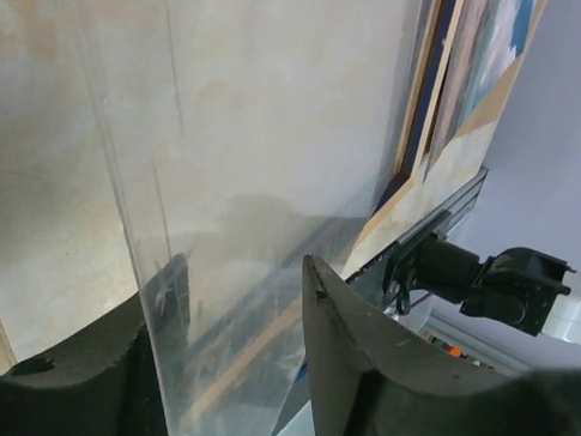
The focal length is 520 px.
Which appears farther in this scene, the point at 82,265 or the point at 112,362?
the point at 82,265

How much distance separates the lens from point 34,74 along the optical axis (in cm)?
12.4

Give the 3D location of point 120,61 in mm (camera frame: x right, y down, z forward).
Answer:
(-50, -45, 145)

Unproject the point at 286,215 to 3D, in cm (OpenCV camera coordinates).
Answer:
(-0.3, -0.2, 28.7)

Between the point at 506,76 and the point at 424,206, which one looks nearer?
the point at 424,206

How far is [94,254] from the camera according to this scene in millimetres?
170

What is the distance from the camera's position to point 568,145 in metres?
0.80

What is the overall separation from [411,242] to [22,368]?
533 millimetres

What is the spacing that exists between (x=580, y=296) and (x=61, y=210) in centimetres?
51.8

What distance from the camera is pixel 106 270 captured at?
0.586ft

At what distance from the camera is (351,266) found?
1.469 ft

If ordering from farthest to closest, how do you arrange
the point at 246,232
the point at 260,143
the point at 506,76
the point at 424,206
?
the point at 506,76, the point at 424,206, the point at 246,232, the point at 260,143

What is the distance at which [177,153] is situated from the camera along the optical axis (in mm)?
185

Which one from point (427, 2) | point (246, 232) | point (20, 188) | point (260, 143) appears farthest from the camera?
point (427, 2)

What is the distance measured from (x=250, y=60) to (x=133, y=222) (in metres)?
0.08

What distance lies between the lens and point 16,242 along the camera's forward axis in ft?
0.46

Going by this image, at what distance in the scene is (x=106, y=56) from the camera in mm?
141

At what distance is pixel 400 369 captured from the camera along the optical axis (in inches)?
2.85

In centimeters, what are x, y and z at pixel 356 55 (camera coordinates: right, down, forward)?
(3.5, -8.7, 27.7)

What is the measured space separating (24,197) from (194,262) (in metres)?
0.09

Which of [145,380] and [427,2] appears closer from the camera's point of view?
[145,380]

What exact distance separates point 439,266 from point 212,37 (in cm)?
47.1

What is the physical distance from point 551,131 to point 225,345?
713mm
